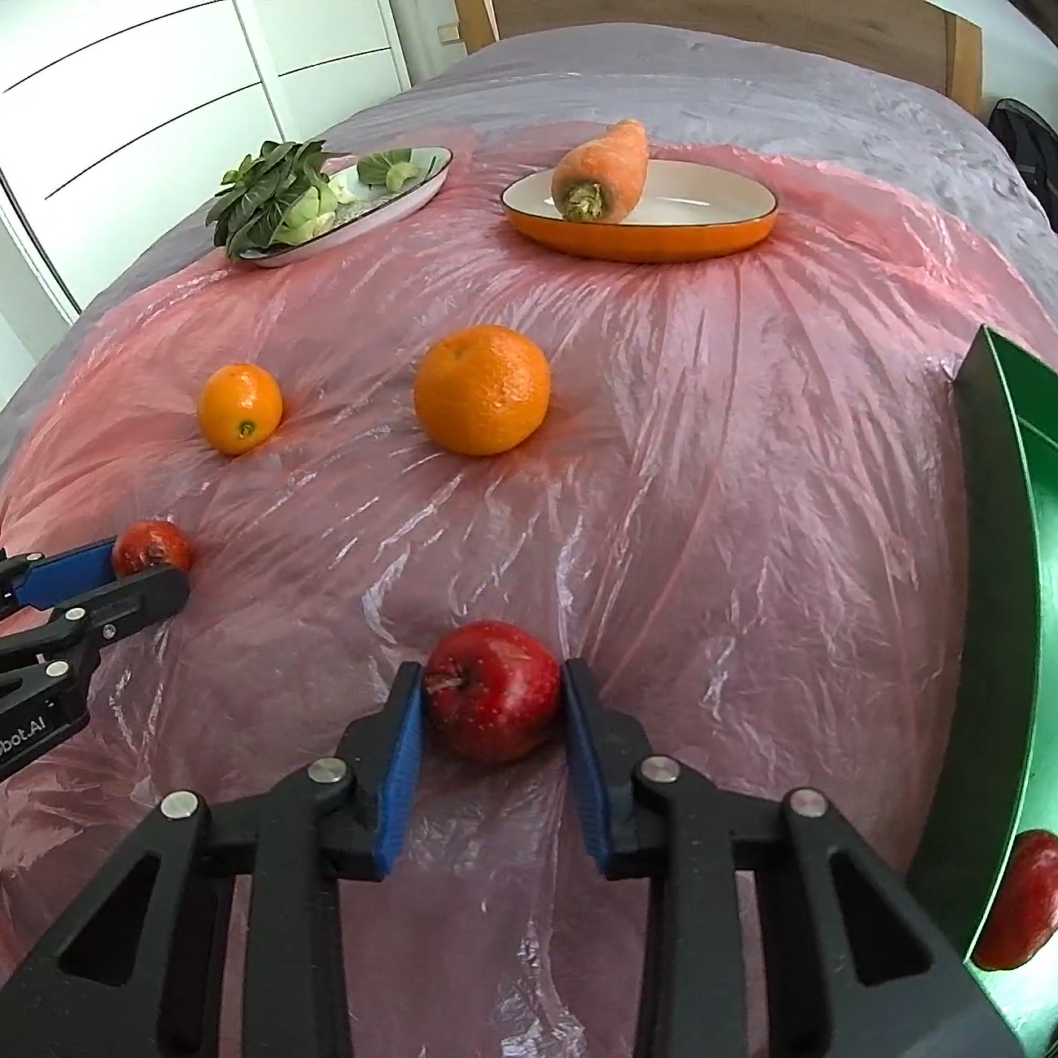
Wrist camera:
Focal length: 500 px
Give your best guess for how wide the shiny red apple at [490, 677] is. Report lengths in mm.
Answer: 28 millimeters
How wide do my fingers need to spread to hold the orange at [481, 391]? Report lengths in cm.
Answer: 4.3 centimeters
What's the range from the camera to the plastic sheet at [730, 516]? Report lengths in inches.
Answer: 4.7 inches
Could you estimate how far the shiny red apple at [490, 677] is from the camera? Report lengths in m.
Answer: 0.101 meters
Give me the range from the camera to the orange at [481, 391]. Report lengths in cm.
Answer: 14.4 centimeters
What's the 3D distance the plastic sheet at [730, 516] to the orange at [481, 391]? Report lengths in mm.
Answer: 79 millimeters
